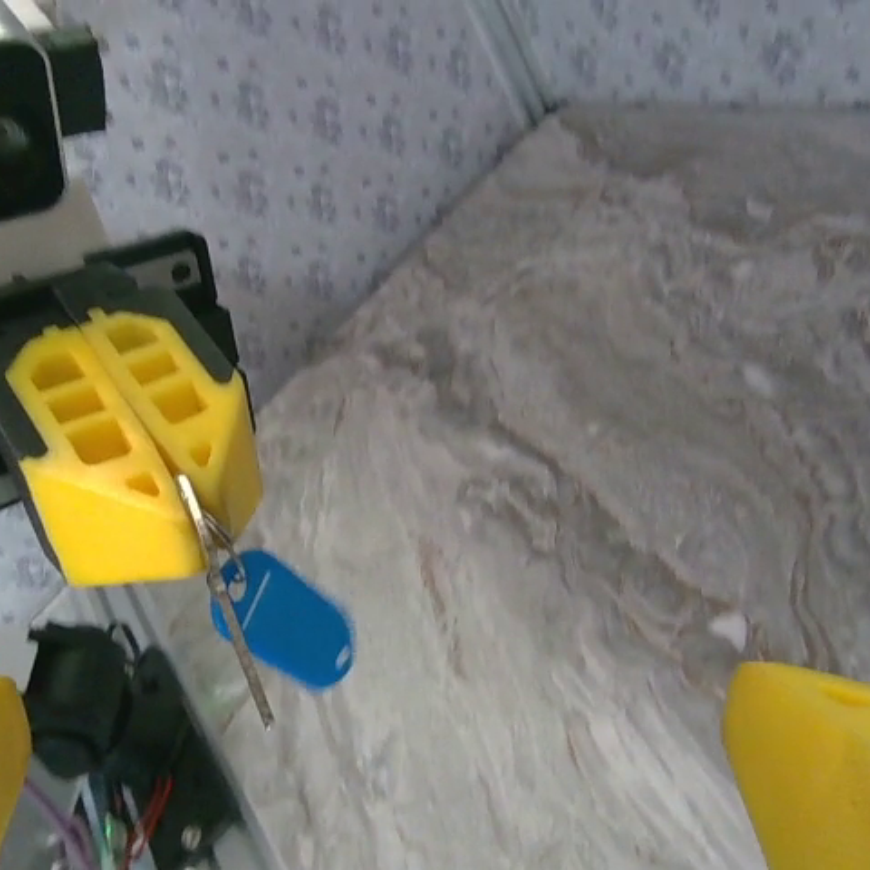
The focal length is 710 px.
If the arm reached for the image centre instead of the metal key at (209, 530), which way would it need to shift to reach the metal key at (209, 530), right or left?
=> left
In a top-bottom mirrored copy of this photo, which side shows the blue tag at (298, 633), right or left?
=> left
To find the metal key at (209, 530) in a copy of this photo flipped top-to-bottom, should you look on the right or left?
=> left
